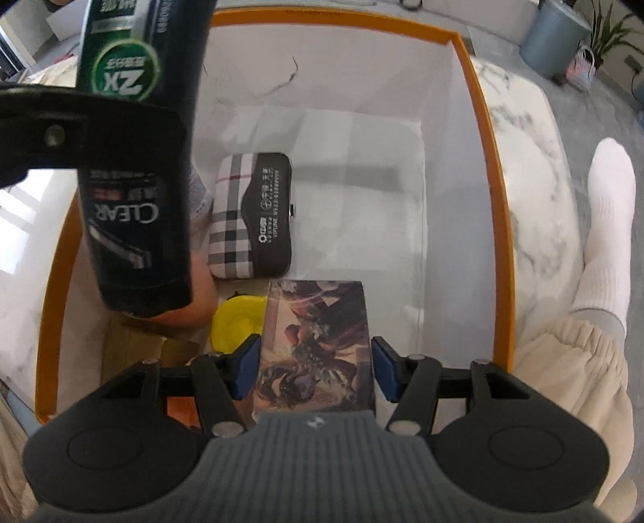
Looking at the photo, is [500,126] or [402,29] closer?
[402,29]

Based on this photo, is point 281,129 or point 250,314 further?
point 281,129

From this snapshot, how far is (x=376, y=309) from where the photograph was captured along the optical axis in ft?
0.640

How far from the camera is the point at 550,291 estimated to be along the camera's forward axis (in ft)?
0.636

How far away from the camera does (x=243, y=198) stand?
0.211m

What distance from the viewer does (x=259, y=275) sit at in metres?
0.202

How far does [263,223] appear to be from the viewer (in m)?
0.205

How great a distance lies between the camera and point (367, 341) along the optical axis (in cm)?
13.0

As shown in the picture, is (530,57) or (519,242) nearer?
(519,242)

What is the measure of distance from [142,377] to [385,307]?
0.507ft

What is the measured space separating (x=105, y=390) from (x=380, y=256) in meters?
0.180

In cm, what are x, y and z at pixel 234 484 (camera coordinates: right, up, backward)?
(-1.3, -3.4, -3.8)

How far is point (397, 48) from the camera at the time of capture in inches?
7.17

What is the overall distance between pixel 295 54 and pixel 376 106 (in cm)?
8.7

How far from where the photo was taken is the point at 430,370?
87mm

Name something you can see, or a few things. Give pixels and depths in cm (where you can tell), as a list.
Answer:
- yellow round lid (238, 322): 18.0 cm
- plaid zip case (250, 217): 20.6 cm
- box (488, 161)

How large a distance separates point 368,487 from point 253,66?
27.9cm

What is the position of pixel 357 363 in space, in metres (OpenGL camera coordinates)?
(0.017, -0.039, -0.125)
